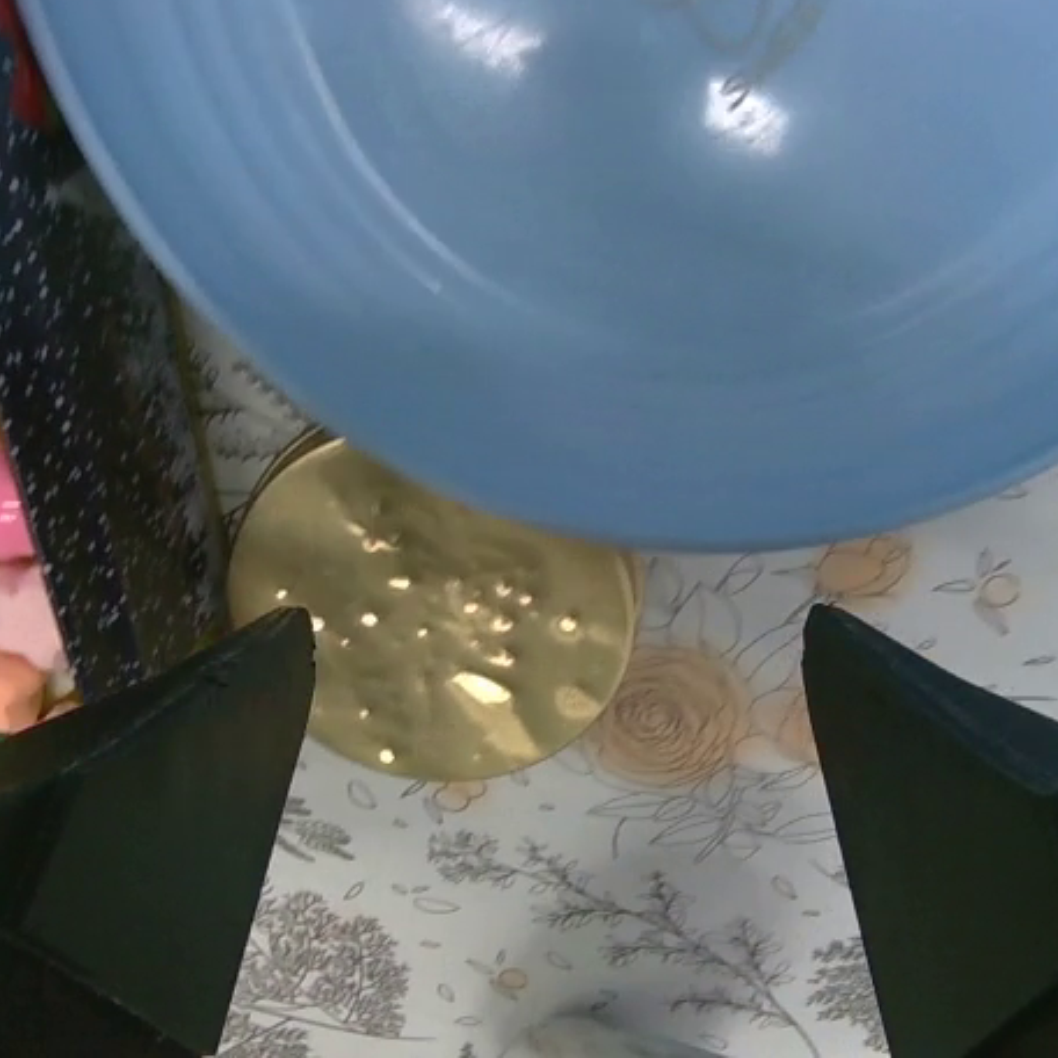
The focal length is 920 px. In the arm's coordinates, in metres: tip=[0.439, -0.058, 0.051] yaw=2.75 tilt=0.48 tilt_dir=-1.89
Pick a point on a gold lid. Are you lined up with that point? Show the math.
Gold lid: at (469, 629)
Spot straight below the gripper: (566, 543)
Error right in the picture ~ -0.020 m
Error up in the picture ~ -0.019 m
Picture right, in the arm's axes = (cos(yaw), sin(yaw)) = (cos(2.75), sin(2.75)) = (-0.924, 0.382)
Picture up, in the arm's axes = (-sin(yaw), cos(yaw)) = (-0.382, -0.924)
Move = error right * picture right + error up * picture up = -0.020 * (-0.924, 0.382) + (-0.019) * (-0.382, -0.924) = (0.026, 0.010) m
New position = tip + move = (0.439, -0.058) + (0.026, 0.010) = (0.465, -0.048) m
Distance to move = sqrt(0.026**2 + 0.010**2) = 0.028 m
Lined up (within 0.02 m)? 0.028 >= 0.02, so no
